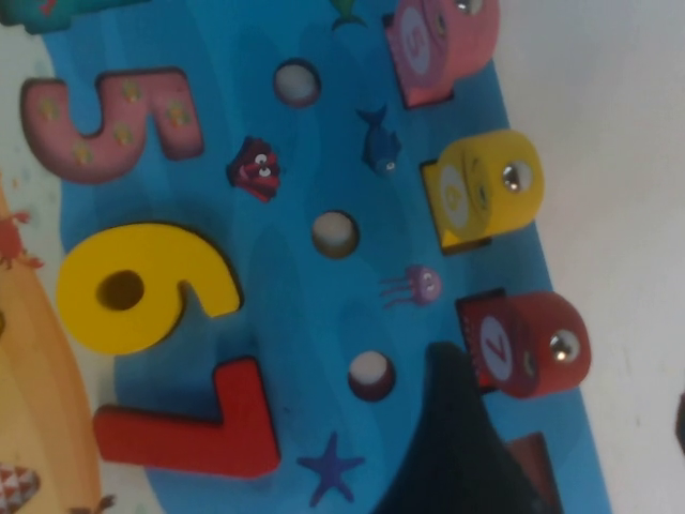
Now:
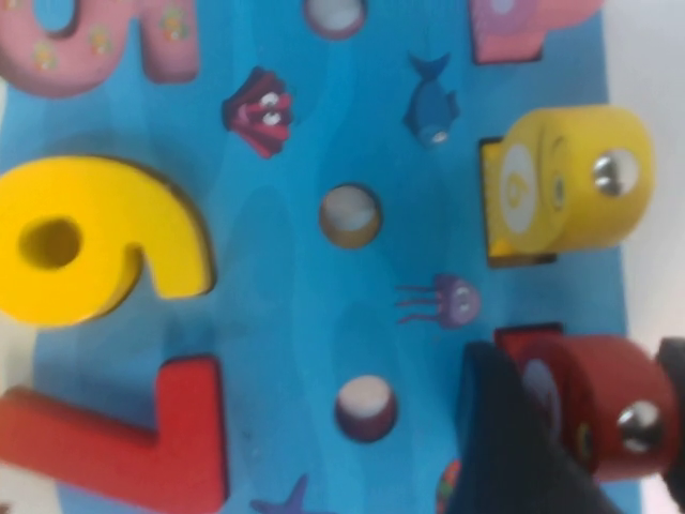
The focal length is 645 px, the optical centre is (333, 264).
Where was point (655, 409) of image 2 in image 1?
moved
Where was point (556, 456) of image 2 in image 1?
on the gripper
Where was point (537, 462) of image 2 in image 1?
on the gripper
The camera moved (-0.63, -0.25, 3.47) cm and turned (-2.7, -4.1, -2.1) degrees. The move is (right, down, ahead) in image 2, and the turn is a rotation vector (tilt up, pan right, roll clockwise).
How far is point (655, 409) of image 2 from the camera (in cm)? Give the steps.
Match in image 1: it moved, so can't triangulate
Depth ≈ 10.2 cm
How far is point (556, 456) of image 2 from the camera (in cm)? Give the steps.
Match in image 1: it moves with the camera, so can't triangulate
Depth ≈ 7.5 cm
